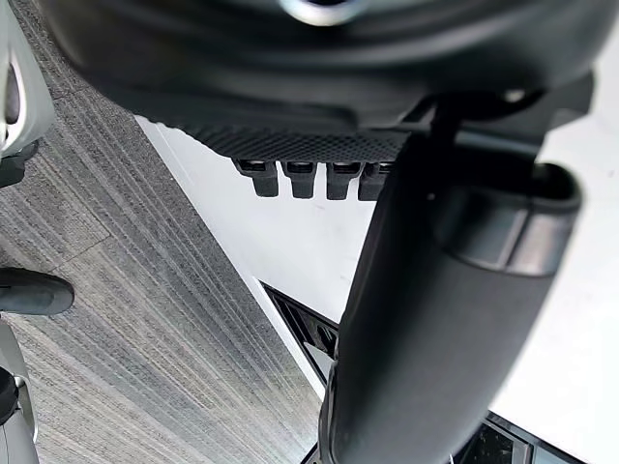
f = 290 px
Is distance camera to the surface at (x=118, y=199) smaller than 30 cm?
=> no
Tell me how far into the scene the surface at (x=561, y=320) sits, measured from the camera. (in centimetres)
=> About 15.5 cm from the camera.
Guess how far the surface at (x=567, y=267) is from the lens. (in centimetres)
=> It's 13.3 cm away.
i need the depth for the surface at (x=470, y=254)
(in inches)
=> 1.4 in from the camera.
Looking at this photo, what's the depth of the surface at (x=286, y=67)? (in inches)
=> Depth: 1.6 in.
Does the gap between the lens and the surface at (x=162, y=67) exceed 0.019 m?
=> yes
